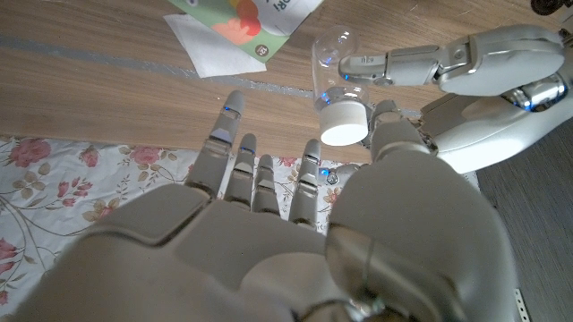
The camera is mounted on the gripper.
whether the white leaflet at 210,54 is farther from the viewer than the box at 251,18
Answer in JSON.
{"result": true}
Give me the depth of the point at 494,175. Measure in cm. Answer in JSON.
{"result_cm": 155.4}
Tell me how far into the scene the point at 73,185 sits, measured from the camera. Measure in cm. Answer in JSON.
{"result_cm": 43.1}
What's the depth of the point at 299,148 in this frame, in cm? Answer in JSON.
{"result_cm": 56.7}
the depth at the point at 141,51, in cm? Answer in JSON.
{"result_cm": 26.8}
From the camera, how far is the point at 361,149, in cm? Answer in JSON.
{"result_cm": 60.9}
